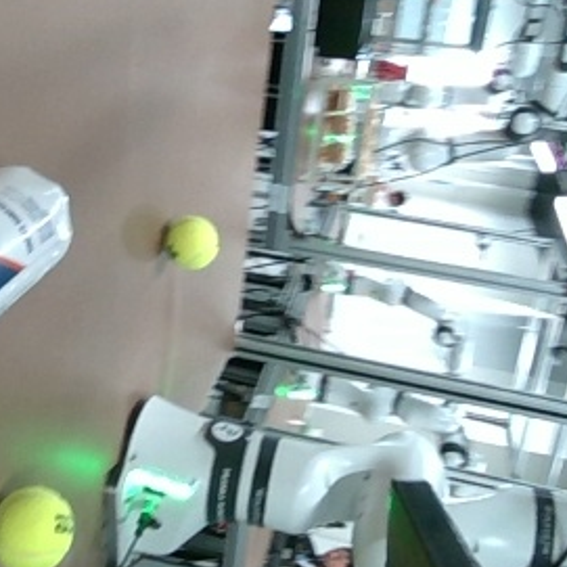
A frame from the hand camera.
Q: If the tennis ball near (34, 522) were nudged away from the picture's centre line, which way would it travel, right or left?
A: left
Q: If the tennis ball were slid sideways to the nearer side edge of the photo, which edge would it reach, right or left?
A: left
